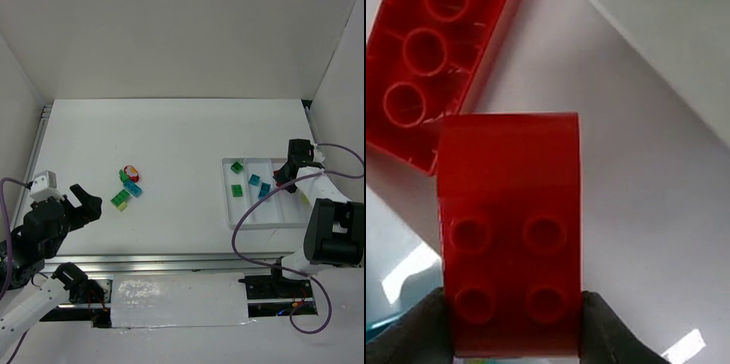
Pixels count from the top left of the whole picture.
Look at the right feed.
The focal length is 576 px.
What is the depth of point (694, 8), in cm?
16.3
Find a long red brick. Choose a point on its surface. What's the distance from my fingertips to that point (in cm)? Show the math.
Where the fingertips would meet: pixel (515, 305), depth: about 14.9 cm
Long red brick: pixel (429, 46), depth: about 16.1 cm
Ahead = object depth - fingertip depth = 16.1 - 14.9 = 1.2 cm
Right of the fingertips: about -2.5 cm
Down from the fingertips: about -7.1 cm
Straight-line distance = sqrt(ahead^2 + right^2 + down^2) = sqrt(1.2^2 + (-2.5)^2 + (-7.1)^2) = 7.6 cm
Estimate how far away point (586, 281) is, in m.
0.194
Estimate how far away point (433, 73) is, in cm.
16.1
